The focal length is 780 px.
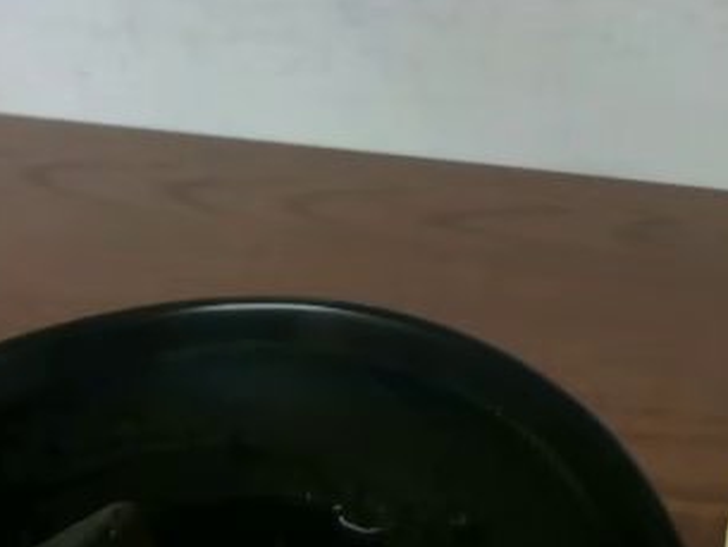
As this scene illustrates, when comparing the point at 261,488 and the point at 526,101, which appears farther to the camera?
the point at 526,101

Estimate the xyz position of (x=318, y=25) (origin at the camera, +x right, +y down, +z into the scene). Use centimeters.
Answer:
(-3.2, -18.8, 60.3)

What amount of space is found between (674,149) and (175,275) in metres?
0.366

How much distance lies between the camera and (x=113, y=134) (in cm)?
68.2

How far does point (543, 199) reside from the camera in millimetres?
563

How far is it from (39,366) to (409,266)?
20.4 cm

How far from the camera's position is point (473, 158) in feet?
2.028

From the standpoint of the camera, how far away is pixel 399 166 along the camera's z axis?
62.0cm

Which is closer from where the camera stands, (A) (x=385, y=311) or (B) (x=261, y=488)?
(B) (x=261, y=488)

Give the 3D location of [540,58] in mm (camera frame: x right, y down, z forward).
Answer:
(131, -160, 561)

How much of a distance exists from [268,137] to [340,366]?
32.5cm

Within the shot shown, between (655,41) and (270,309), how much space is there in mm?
334

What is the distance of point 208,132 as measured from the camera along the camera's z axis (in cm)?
68.2

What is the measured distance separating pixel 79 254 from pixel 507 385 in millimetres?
286

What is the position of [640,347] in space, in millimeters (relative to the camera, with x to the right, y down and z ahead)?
(149, 40, 400)

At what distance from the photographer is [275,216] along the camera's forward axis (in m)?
0.549

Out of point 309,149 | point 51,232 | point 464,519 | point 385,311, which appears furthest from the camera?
point 309,149

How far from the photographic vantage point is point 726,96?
52.9 cm

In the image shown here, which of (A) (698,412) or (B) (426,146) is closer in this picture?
(A) (698,412)

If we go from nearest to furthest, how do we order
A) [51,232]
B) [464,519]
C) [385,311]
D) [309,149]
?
[464,519] < [385,311] < [51,232] < [309,149]

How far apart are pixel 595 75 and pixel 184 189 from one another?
1.015ft

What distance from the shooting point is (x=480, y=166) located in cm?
61.9

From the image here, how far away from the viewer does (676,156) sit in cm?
56.4
